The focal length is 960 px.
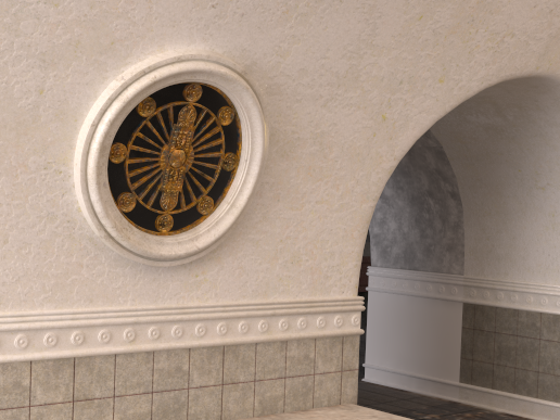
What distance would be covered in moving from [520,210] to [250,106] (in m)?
4.07

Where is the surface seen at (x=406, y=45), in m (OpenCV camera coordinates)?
(0.79, -1.03, 6.01)

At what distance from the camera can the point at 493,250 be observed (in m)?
9.02

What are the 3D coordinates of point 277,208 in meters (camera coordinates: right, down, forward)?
(-0.02, -0.01, 5.98)

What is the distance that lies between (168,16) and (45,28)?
0.66 meters

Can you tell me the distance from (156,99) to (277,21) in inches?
34.8

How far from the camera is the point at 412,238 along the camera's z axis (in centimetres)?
980

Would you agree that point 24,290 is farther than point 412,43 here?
No

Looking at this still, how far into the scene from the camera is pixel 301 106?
581 centimetres

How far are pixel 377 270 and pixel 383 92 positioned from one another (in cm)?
426

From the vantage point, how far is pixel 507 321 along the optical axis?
29.1 ft

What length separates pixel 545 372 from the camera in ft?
28.0

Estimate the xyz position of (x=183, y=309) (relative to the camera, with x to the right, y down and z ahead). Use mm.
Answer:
(-560, 583, 5614)

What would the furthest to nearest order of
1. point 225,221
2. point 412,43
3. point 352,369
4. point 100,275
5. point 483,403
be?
point 483,403 → point 352,369 → point 412,43 → point 225,221 → point 100,275

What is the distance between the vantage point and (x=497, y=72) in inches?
262

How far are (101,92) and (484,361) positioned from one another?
539 cm

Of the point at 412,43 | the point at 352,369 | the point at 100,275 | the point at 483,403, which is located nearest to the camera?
the point at 100,275

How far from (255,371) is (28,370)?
1.52 metres

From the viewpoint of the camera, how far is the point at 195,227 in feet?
18.3

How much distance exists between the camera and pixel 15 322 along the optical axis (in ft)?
16.2

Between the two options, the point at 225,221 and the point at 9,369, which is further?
the point at 225,221

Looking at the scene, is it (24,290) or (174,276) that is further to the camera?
(174,276)

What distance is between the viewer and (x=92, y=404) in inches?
207
